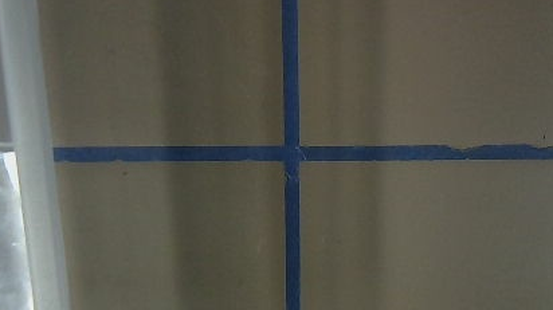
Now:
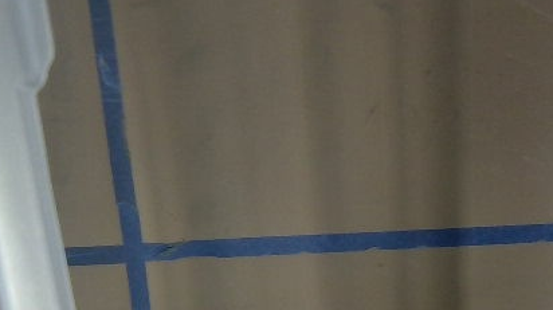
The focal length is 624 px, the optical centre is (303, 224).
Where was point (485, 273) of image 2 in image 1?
[208, 183]
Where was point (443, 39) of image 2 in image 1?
out of view
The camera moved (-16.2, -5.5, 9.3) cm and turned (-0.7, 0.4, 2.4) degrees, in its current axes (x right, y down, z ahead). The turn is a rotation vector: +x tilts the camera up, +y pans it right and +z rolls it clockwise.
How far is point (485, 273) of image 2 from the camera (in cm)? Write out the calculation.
Same point in image 1: (208, 183)
Lens distortion: small
Without the rotation = (208, 183) rotated by (0.7, -0.4, -2.4) degrees = (202, 179)
Disparity in x = 202 − 485 = -283 px
Pixels from centre = 202 − 303 = -101 px
Depth = (focal length × move right − pixels from centre × move ahead) / disparity = (624 × (-16.2) − (-101) × 9.3) / (-283) = (-10108.8 − (-939.3)) / (-283) = -9169.5 / (-283) = 32.4 cm
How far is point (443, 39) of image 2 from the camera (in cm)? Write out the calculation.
Same point in image 1: out of view, so can't triangulate
Depth ≈ 29.2 cm
